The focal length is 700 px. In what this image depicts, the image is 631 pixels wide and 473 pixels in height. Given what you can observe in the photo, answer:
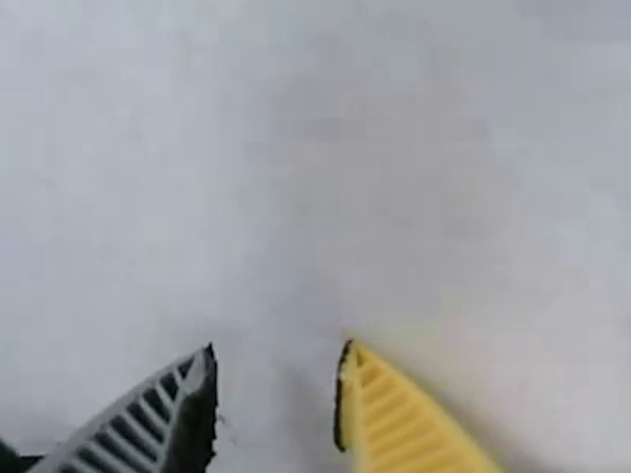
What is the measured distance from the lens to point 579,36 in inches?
3.53

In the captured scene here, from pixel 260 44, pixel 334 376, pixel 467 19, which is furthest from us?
pixel 334 376

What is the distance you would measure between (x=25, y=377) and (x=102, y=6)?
14.7 centimetres

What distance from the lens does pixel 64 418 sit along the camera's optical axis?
0.748ft

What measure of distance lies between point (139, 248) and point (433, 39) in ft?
0.299

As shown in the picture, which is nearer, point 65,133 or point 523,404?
point 523,404

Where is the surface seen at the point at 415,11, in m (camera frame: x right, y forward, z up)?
(0.014, 0.101, 0.032)

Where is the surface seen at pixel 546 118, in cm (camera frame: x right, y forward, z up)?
(3.0, 9.6, 1.6)

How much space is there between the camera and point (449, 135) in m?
0.105

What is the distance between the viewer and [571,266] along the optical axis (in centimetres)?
10.2

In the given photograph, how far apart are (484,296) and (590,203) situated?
0.023m

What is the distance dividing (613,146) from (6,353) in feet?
0.691

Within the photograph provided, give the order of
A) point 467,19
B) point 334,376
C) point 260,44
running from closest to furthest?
point 467,19 < point 260,44 < point 334,376

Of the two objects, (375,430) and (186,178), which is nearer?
(375,430)

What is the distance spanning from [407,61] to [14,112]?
0.112 metres

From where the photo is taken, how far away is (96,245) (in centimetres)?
17.5

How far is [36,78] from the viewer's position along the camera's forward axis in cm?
16.2

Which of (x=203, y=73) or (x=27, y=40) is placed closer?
(x=203, y=73)

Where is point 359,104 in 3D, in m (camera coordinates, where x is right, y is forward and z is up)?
(0.007, 0.113, 0.021)

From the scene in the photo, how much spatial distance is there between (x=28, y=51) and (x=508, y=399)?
0.128 m

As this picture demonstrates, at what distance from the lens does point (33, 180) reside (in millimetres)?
180

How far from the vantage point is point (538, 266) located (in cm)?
10.5

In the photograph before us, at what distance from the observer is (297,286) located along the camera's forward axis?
0.137 m
